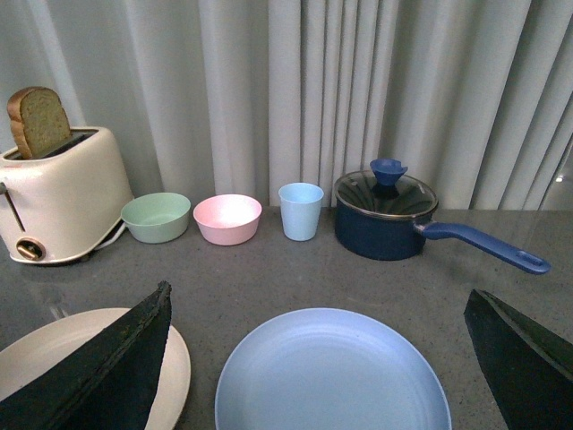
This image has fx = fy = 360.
**Which side of centre, right or left, is the only one the part of the pale plate at <40, 349> is absent from?
(A) left
(B) right**
(B)

**If the robot shifts sideways to the camera's left, does it go toward or away from the pale plate at <40, 349>?
(A) away from
(B) toward**
(B)

